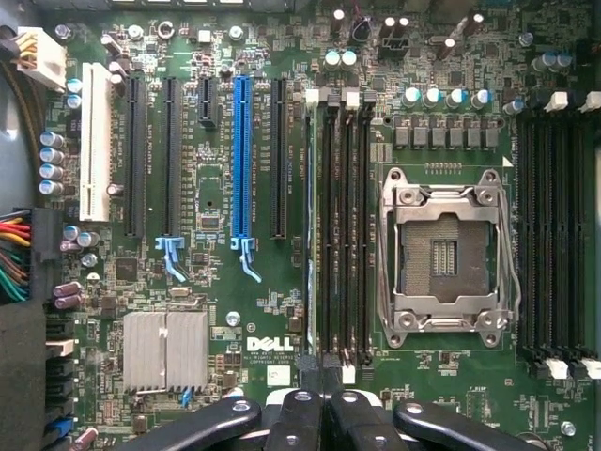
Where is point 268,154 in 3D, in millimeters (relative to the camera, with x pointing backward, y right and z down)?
(-216, -18, -44)

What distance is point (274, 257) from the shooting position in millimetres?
215

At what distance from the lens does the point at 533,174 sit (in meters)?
0.22

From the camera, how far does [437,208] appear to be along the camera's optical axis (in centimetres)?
20.8

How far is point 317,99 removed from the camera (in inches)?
7.79

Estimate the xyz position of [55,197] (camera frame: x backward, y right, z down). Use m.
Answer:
(-0.213, -0.142, -0.019)

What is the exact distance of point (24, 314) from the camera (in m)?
0.17

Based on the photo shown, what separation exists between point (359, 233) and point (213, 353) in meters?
0.11

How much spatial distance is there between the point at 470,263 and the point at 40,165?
10.04 inches

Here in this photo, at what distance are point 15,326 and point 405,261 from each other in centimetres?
19.9

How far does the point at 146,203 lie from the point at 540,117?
0.23 metres

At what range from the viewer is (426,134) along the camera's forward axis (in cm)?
21.6

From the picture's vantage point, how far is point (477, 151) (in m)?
0.22

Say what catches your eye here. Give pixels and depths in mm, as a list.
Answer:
- processor socket (446, 255): 215 mm

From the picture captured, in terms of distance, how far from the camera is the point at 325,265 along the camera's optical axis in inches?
8.40
